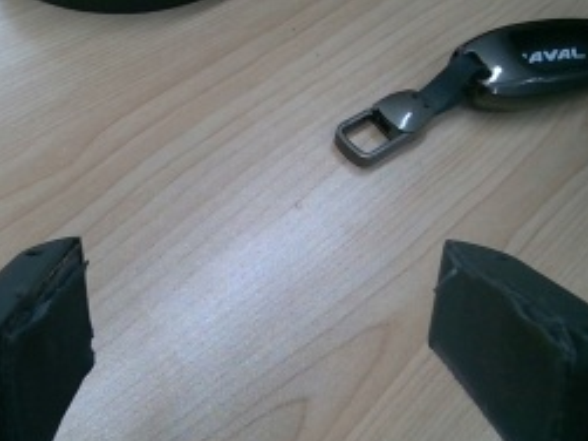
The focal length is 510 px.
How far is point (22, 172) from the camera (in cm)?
19.0
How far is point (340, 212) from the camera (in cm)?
19.2
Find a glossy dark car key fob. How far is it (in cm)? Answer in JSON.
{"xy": [535, 62], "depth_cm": 21.2}
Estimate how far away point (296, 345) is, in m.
0.167
